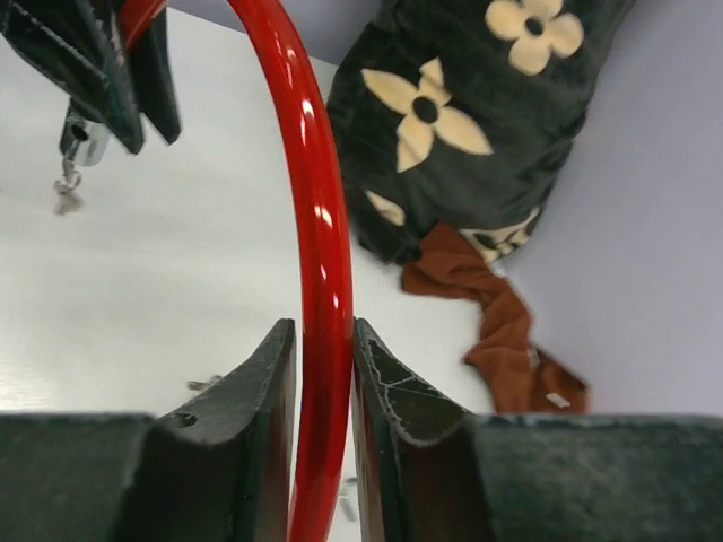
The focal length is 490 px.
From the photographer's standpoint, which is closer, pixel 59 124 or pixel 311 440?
pixel 311 440

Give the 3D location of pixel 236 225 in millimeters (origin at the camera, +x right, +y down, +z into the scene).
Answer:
(-138, -50, 530)

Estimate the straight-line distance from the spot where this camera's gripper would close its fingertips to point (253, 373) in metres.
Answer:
0.053

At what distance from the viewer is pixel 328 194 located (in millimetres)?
122

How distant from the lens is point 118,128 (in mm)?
233

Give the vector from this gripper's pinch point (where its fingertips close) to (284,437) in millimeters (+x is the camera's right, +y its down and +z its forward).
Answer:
(-6, 21, -38)

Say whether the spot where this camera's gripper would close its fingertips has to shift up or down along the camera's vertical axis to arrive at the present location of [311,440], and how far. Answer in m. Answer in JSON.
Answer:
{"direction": "down", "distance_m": 0.026}

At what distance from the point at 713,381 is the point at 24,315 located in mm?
697

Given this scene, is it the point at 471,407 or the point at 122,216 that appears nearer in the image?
the point at 122,216

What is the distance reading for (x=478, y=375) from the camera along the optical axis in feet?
2.062

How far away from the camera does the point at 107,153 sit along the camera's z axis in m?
0.482

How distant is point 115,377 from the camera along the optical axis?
389mm

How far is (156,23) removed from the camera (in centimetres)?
23.0

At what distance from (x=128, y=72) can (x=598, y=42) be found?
0.572 meters

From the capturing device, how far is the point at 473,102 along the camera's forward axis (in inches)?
22.72

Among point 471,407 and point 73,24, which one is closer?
point 73,24

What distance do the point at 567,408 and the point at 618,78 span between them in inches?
17.69

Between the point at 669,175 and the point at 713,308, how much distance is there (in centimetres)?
16.8

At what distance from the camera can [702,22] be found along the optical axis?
60.8 cm

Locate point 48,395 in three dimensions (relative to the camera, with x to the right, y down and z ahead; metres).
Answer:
(-0.240, 0.096, 0.355)

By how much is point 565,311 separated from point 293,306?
0.415 meters

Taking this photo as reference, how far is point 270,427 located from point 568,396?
669 mm

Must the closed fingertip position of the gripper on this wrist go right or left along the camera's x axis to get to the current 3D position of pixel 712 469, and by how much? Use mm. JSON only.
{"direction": "right", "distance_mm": 35}

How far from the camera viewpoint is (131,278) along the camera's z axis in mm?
435

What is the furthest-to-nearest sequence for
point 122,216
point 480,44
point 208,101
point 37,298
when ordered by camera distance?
1. point 208,101
2. point 480,44
3. point 122,216
4. point 37,298

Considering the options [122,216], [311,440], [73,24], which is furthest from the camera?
[122,216]

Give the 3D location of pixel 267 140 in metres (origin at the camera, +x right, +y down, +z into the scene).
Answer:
(-0.121, -0.167, 0.619)
